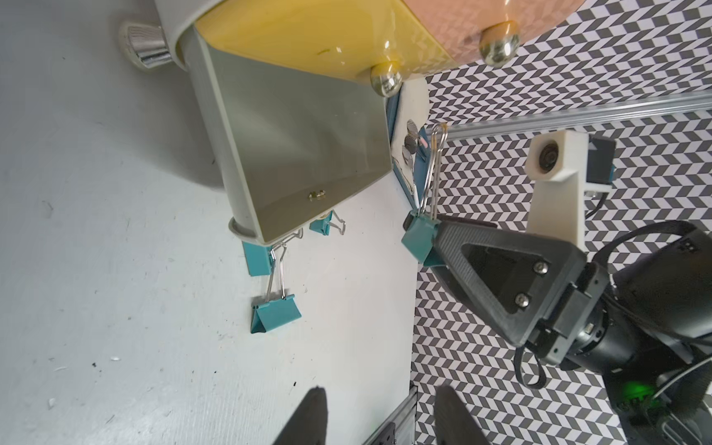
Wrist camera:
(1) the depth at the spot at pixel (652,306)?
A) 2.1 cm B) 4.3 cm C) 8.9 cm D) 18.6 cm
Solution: D)
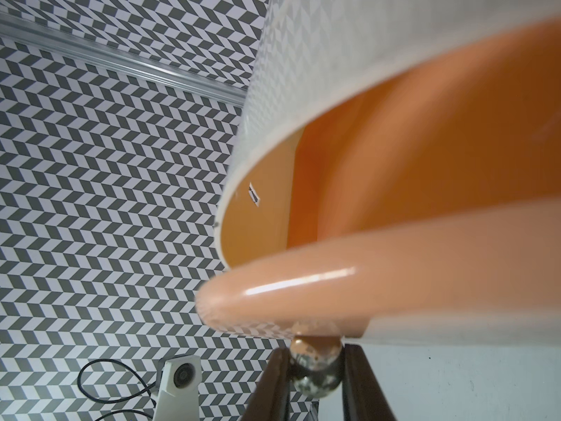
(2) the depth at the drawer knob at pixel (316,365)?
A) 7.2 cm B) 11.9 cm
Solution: A)
